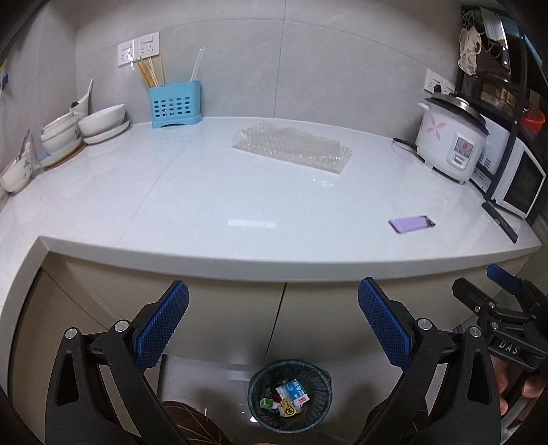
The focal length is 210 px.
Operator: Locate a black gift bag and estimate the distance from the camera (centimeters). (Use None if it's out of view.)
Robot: None
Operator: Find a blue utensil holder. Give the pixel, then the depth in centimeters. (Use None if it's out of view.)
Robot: (174, 105), 49 centimeters
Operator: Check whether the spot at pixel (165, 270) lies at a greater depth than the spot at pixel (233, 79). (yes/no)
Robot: no
